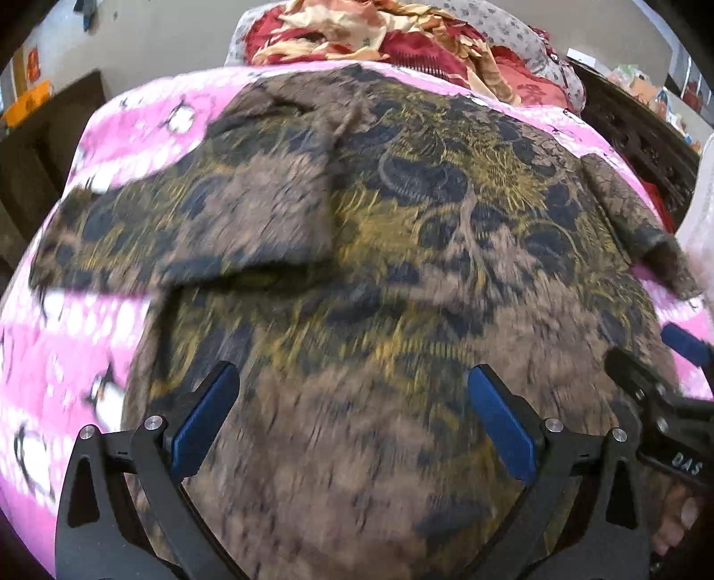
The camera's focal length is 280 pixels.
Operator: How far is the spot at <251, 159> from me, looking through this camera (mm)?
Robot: 172 millimeters
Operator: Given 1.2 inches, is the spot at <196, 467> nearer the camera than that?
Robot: no
